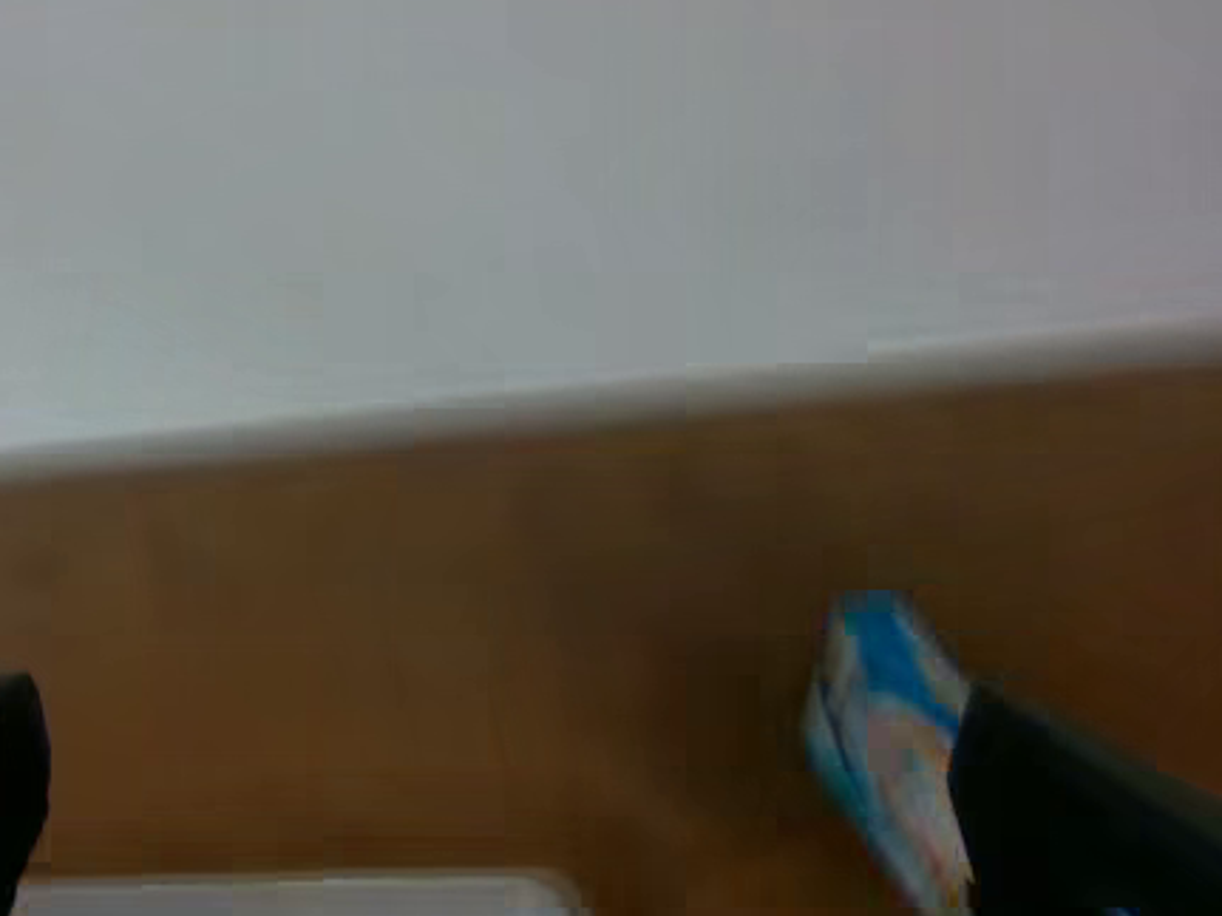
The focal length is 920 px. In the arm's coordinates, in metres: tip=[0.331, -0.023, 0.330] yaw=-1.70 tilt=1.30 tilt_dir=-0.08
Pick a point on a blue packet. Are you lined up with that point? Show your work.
Blue packet: pixel (888, 744)
Spot straight below the gripper: below the image
Error right in the image: about 0.109 m
Error up in the image: about 0.147 m
Image right, in the arm's axes = (cos(yaw), sin(yaw)) = (cos(-1.70), sin(-1.70)) = (-0.129, -0.992)
Image up, in the arm's axes = (-sin(yaw), cos(yaw)) = (0.992, -0.129)
Move = error right * image right + error up * image up = 0.109 * (-0.129, -0.992) + 0.147 * (0.992, -0.129) = (0.132, -0.127) m
Goal = tip + move = (0.331, -0.023) + (0.132, -0.127) = (0.463, -0.150) m
Distance to move = sqrt(0.132^2 + (-0.127)^2) = 0.183 m
Lined up (within 0.02 m)? 0.183 >= 0.02, so no
